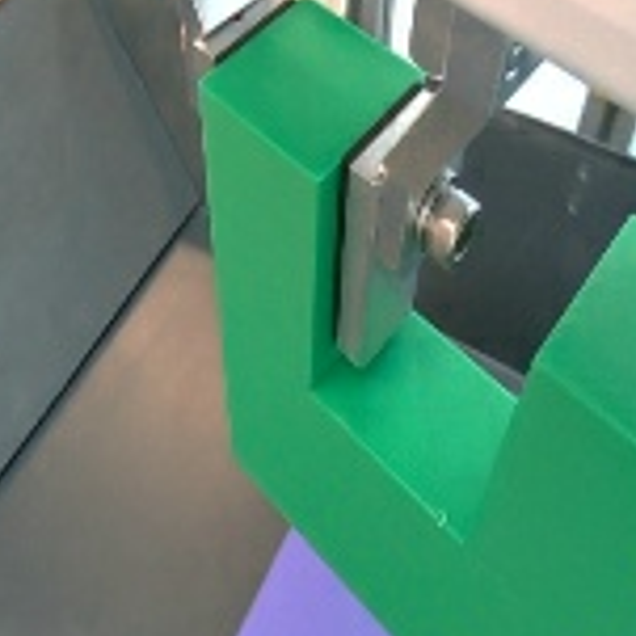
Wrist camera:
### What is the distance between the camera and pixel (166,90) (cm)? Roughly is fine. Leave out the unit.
62

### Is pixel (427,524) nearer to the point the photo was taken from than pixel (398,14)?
Yep.

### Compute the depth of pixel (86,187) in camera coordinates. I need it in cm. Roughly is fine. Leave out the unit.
58

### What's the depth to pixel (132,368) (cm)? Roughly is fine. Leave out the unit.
55

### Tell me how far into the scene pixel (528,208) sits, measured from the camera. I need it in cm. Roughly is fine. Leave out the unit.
51

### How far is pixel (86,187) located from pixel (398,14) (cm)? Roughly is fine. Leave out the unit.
30

